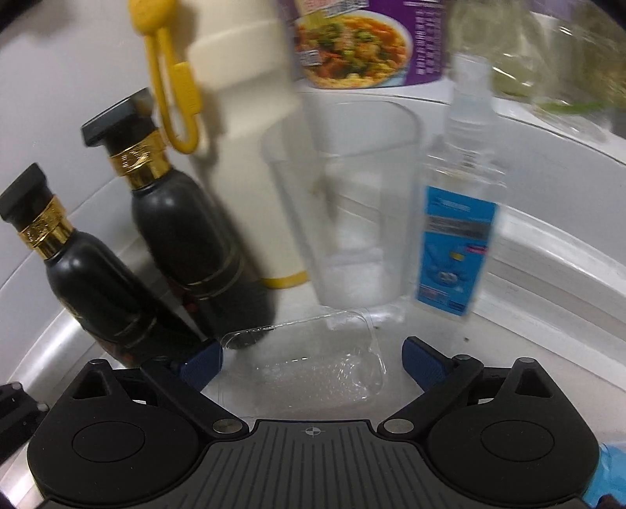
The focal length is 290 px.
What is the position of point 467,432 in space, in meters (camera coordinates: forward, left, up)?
(0.050, -0.033, -0.035)

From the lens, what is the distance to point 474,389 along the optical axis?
0.076m

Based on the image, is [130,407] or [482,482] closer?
[482,482]

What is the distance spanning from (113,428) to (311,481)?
45 mm

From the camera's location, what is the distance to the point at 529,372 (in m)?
0.070

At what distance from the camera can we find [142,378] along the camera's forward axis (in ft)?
0.245

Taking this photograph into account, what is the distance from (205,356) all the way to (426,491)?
0.092 metres

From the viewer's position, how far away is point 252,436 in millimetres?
53

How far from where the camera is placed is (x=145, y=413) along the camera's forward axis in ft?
0.181

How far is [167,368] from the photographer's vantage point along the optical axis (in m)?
0.082

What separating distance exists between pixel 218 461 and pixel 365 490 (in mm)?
27

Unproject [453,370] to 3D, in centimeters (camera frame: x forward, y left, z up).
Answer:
(8.1, -4.3, -3.1)

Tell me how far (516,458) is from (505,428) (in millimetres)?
10

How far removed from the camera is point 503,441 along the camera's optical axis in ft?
0.146

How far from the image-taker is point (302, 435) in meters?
0.054

